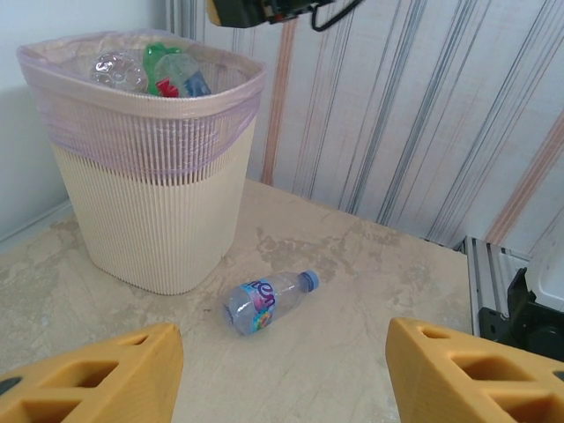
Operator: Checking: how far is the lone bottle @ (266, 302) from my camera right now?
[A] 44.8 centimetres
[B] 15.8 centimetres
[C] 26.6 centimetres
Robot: [A]
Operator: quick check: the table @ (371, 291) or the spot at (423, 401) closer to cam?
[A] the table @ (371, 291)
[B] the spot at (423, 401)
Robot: [B]
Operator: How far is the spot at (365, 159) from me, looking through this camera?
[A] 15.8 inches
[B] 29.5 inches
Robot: [B]
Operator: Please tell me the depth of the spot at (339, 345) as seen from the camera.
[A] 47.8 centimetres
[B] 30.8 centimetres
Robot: [A]
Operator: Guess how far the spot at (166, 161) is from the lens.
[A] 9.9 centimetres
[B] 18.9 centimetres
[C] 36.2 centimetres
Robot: [C]
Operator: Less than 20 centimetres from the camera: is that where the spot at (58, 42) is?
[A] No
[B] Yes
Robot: [A]
